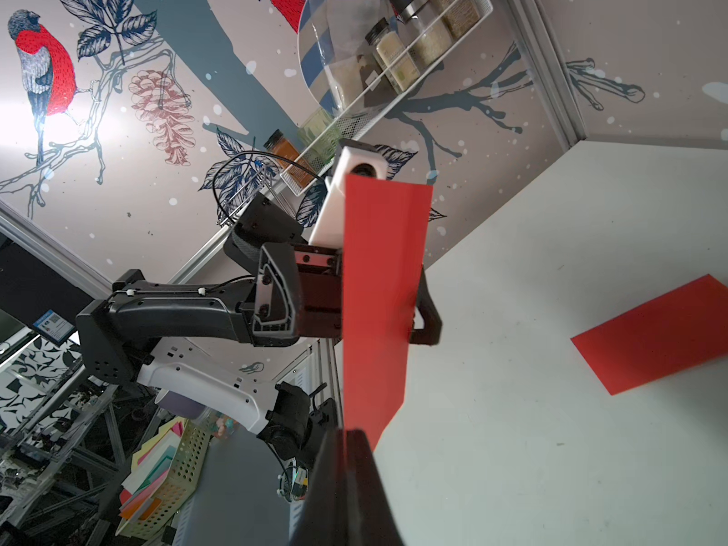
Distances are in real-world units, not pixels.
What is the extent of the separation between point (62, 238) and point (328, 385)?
0.662 metres

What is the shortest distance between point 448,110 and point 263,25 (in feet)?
1.334

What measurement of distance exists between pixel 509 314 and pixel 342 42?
0.505 meters

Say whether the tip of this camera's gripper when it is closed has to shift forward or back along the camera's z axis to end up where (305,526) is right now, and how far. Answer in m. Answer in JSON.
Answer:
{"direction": "back", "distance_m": 0.034}

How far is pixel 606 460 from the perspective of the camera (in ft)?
1.065

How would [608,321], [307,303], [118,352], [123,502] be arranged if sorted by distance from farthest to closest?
[123,502], [608,321], [118,352], [307,303]

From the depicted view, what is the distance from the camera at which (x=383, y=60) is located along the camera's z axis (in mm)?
528

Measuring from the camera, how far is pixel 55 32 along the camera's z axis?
50.7 centimetres

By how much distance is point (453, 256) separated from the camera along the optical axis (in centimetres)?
70.6

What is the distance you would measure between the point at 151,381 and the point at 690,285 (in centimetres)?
68.3

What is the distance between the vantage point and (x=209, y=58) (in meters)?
0.570

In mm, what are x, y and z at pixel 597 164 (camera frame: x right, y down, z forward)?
(434, -189, 605)

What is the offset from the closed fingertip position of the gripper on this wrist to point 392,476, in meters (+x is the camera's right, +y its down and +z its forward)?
(0.046, 0.228, 0.359)

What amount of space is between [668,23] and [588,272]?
1.158 feet

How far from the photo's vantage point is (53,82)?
0.531m

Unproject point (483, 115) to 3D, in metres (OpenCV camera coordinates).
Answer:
(0.261, -0.325, 0.697)

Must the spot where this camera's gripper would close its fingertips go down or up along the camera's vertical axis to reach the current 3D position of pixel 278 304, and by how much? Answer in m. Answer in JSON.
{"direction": "up", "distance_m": 0.028}

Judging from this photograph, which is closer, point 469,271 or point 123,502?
point 469,271

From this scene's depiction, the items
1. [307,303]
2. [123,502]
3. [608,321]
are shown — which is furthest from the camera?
[123,502]

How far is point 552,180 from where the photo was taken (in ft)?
2.167

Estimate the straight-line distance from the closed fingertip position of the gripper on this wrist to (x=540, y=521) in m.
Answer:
0.345

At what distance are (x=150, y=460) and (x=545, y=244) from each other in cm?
101.5

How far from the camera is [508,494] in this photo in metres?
0.356

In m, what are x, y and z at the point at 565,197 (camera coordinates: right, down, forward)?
(0.374, -0.132, 0.602)

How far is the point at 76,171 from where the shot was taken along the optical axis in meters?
0.592

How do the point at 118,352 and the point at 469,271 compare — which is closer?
the point at 118,352

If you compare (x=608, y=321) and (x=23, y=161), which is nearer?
(x=608, y=321)
